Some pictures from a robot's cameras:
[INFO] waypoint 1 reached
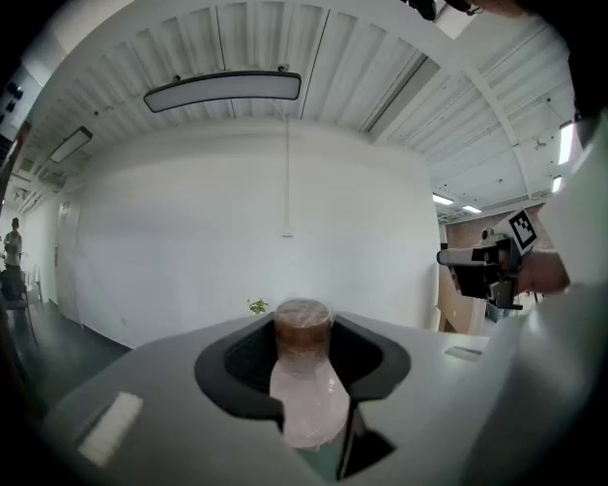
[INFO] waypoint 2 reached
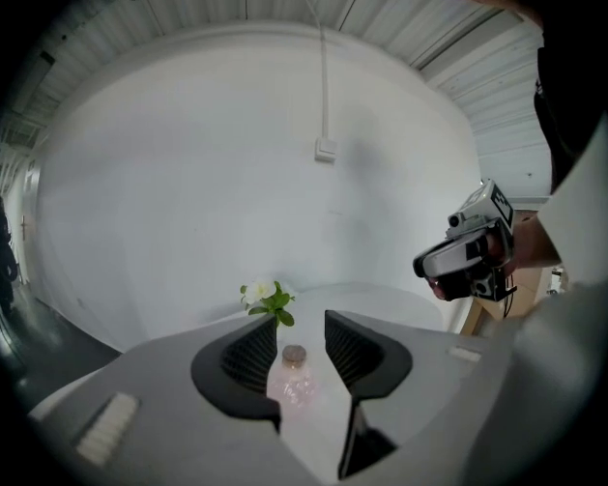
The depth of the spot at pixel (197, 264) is 1.7 ft.
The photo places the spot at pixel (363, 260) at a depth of 2.2 ft.
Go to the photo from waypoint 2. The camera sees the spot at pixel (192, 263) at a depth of 1.7 ft.
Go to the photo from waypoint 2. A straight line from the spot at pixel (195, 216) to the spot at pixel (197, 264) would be 0.7 ft long.
